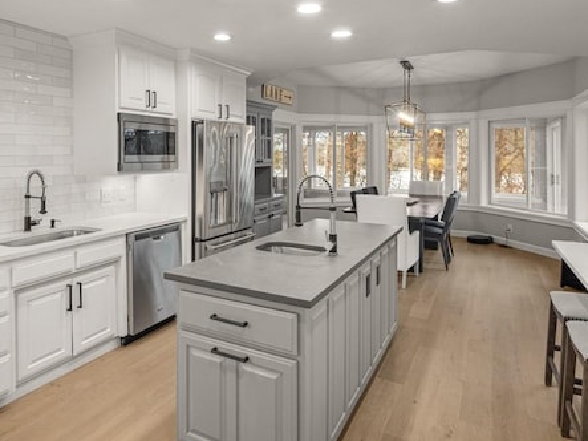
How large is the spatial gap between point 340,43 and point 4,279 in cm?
301

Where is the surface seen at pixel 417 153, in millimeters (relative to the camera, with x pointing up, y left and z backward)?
(1224, -2204, -8651)

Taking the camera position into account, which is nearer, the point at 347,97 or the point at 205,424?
the point at 205,424

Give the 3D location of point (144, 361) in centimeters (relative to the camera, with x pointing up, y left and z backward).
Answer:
(-99, 105, -320)

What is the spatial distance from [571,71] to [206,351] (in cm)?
654

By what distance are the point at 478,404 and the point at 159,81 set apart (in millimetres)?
3275

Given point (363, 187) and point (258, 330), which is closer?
point (258, 330)

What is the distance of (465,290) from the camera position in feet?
17.2

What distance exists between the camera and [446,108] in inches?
327

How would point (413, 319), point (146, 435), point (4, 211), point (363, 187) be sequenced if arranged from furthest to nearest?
point (363, 187) → point (413, 319) → point (4, 211) → point (146, 435)

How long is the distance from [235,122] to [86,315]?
2440 mm

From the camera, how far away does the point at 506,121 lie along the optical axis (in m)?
7.76

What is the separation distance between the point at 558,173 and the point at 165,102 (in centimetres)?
579

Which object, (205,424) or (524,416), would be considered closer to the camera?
(205,424)

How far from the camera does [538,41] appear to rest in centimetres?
390

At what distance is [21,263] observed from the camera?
2.54m

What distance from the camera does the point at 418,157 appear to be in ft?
28.3

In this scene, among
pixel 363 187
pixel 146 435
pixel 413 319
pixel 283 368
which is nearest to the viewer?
pixel 283 368

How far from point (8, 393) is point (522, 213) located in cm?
715

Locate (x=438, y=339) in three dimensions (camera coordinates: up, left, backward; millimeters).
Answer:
(-926, -1118, -3836)

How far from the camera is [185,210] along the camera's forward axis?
4082 millimetres

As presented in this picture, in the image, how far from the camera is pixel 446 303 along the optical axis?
15.6 ft

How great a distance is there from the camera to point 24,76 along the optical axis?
3.12 m
